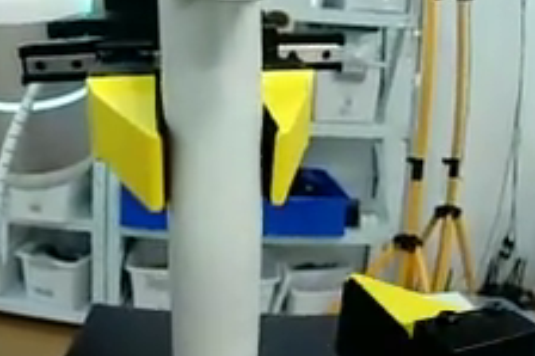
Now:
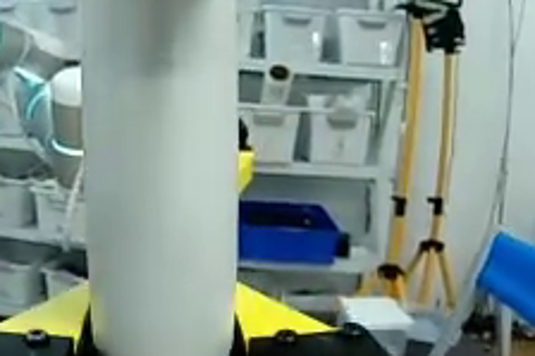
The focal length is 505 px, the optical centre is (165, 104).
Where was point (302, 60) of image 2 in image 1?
[302, 6]
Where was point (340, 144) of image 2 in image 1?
[348, 100]
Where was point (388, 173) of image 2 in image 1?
[399, 131]
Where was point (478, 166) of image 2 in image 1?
[491, 123]
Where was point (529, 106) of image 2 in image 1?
out of view
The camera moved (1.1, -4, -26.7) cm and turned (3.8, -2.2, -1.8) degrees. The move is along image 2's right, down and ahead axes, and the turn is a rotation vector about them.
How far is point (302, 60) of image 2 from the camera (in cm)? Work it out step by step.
Same point in image 1: (302, 6)
Lens distortion: too large to triangulate
Depth ~ 210.1 cm
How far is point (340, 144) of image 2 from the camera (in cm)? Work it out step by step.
Same point in image 1: (348, 100)
Lens distortion: too large to triangulate
Depth ~ 200.5 cm
